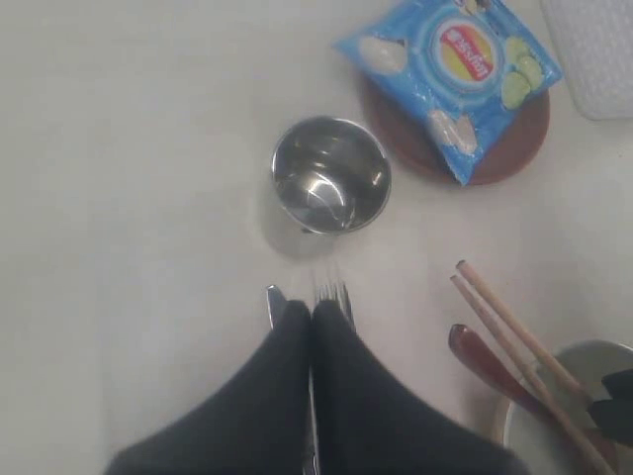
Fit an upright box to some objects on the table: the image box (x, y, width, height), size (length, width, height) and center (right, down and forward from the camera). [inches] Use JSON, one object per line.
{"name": "silver metal cup", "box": [272, 117, 120, 118], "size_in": [2.5, 2.4, 3.0], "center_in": [0.0, -1.1, 11.9]}

